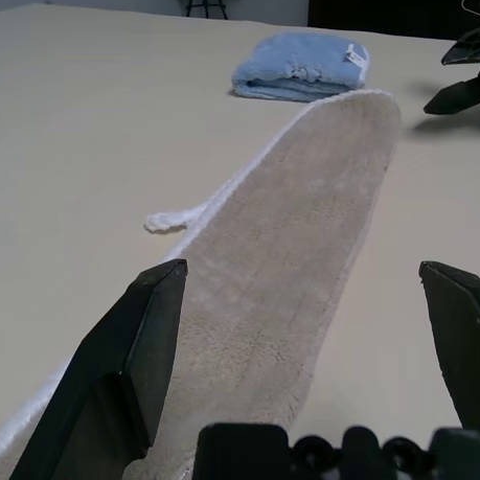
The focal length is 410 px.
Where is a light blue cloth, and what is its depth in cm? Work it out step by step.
Position in the image: (293, 66)
Edges: (243, 62), (366, 71)
Size in the image = sqrt((366 - 243)**2 + (71 - 62)**2) = 123 px
Actual size ~ 15.0 cm
Distance from the camera = focal length * actual size / size in the image = 410 * 15.0 / 123 = 50.0 cm
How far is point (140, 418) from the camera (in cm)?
8.0
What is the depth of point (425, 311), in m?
0.252
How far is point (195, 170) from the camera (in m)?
0.383
